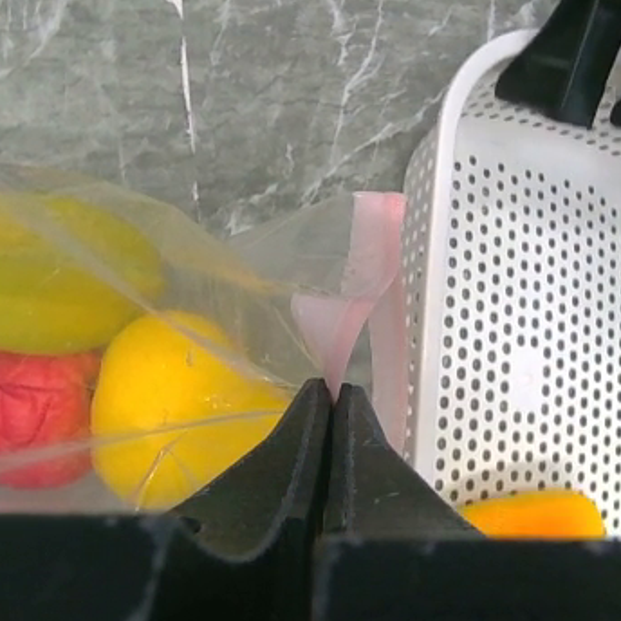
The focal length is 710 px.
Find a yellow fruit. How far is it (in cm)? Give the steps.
Location: (179, 414)
Edge pixels: (101, 476), (231, 346)
Span in pixels = sqrt((231 - 101)**2 + (476 - 346)**2) = 184 px
Actual span ~ 6.7 cm
Distance from the camera = focal length * actual span / span in pixels = 710 * 6.7 / 184 = 25.9 cm
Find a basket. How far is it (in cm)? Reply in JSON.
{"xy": [589, 266], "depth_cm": 47.1}
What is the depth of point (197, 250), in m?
0.35
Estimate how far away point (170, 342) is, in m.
0.26
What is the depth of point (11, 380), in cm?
25.6
